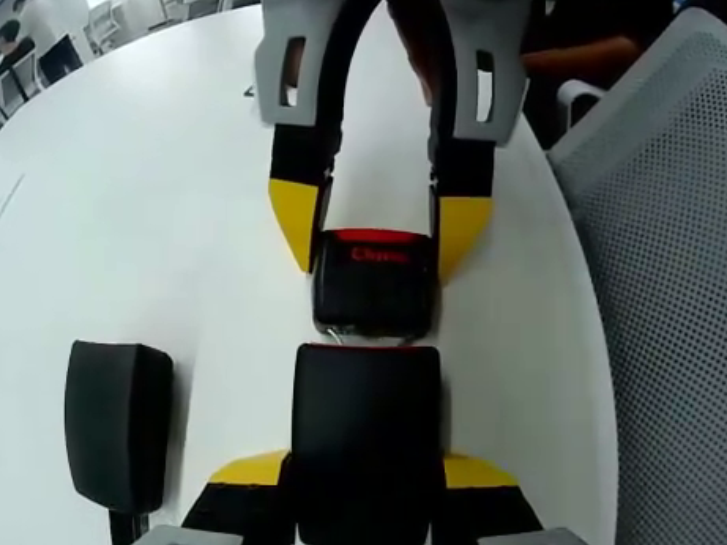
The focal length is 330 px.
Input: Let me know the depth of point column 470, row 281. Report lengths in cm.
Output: 15.8 cm.
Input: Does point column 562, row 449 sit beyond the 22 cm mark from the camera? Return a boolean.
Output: False
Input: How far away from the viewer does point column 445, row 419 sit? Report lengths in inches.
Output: 5.0 in.
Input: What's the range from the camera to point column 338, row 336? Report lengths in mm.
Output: 142 mm.
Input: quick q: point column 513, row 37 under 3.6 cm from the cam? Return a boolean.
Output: False
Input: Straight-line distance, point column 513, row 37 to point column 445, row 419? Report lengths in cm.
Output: 15.1 cm.
